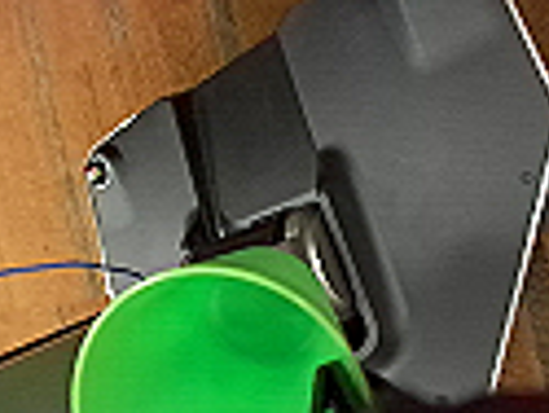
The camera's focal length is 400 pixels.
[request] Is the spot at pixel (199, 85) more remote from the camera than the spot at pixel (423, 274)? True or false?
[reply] true
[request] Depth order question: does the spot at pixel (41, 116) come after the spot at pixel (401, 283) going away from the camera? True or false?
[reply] true
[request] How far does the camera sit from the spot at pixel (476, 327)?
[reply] I'd say 40.2 centimetres.
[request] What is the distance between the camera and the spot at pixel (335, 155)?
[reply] Somewhere near 44.8 centimetres.
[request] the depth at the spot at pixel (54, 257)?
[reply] Maybe 120.1 centimetres.
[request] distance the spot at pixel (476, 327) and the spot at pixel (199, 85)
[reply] I'd say 50.1 centimetres.
